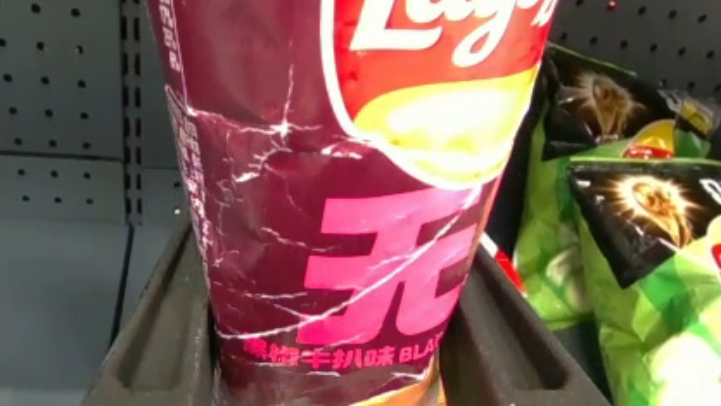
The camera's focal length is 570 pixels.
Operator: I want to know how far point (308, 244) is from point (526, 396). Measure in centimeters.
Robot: 4
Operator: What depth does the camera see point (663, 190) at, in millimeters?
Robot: 375
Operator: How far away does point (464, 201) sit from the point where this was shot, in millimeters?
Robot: 76
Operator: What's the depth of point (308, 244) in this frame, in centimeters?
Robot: 7
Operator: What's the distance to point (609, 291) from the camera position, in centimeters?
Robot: 38
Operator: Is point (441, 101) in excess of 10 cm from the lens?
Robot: No.
